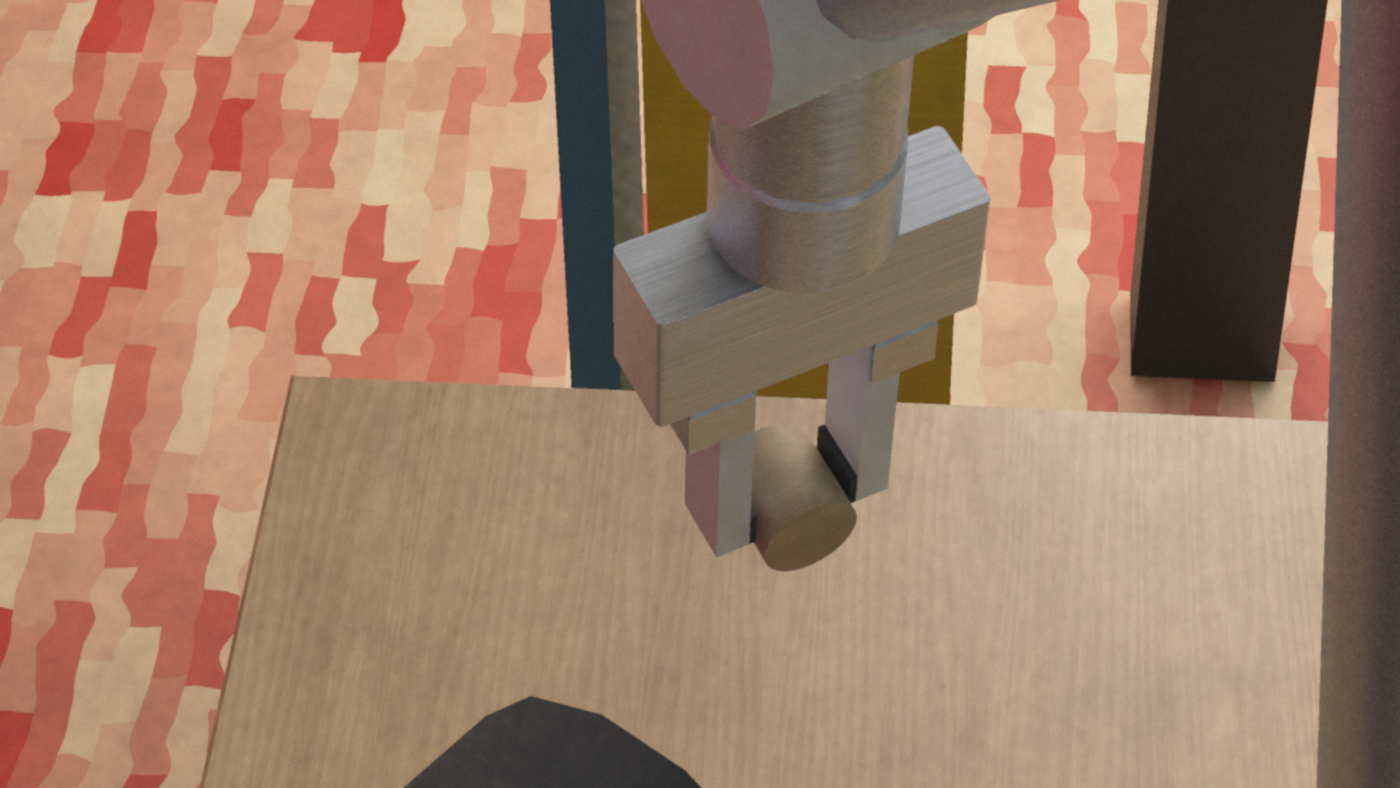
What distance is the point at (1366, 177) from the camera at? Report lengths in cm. ~74 cm
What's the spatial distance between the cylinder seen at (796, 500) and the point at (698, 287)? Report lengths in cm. ~12 cm
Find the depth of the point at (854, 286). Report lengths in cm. ~103 cm
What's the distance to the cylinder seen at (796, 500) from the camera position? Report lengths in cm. ~111 cm
